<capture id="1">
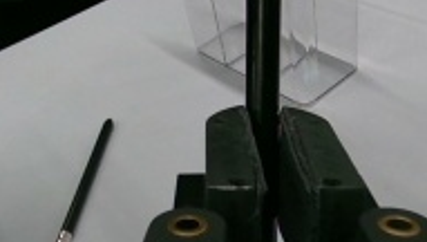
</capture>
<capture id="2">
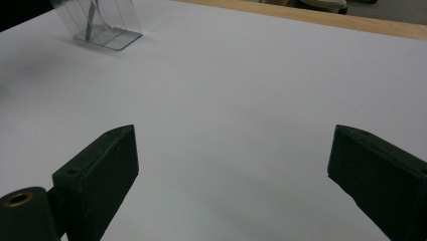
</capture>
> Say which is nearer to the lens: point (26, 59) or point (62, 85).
Point (62, 85).
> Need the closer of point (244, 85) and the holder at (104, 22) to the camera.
Point (244, 85).
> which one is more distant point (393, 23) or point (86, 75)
Point (393, 23).
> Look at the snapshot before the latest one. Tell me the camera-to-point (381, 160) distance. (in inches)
Approximately 11.1 in.
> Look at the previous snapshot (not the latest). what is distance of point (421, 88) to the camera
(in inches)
Approximately 12.7 in.
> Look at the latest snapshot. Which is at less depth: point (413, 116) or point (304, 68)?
Point (413, 116).
